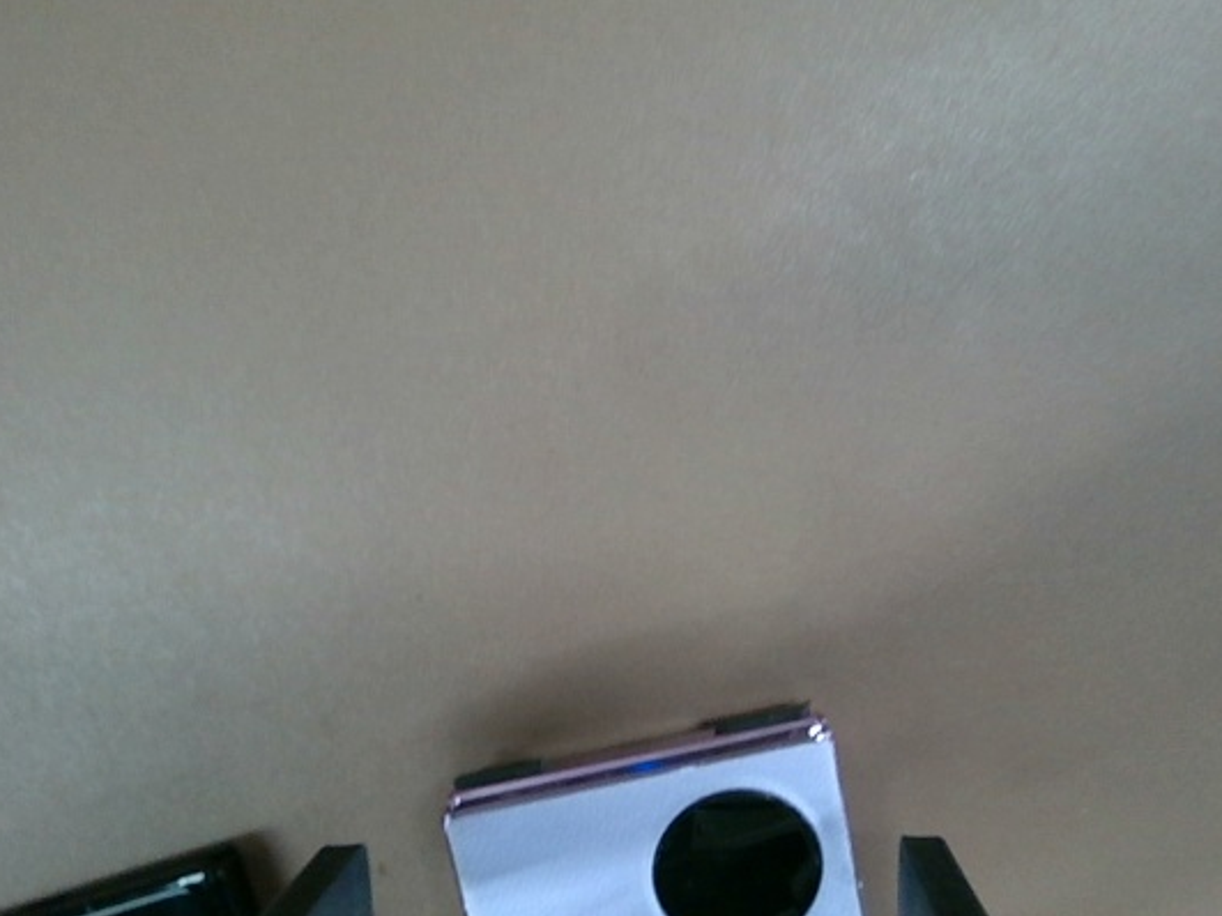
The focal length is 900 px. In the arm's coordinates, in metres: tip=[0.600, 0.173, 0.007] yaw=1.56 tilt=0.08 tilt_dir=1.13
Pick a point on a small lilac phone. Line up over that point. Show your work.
Small lilac phone: pixel (670, 907)
Where the gripper would land: (639, 854)
Error right in the picture ≈ 0.005 m
Error up in the picture ≈ -0.011 m
Picture right, in the arm's axes = (cos(yaw), sin(yaw)) = (cos(1.56), sin(1.56)) = (0.011, 1.000)
Picture up, in the arm's axes = (-sin(yaw), cos(yaw)) = (-1.000, 0.011)
Move = error right * picture right + error up * picture up = 0.005 * (0.011, 1.000) + (-0.011) * (-1.000, 0.011) = (0.011, 0.005) m
Target = tip + move = (0.600, 0.173) + (0.011, 0.005) = (0.611, 0.178) m
Distance to move = sqrt(0.011^2 + 0.005^2) = 0.012 m
Already lined up (within 0.02 m)? 0.012 < 0.02, so yes
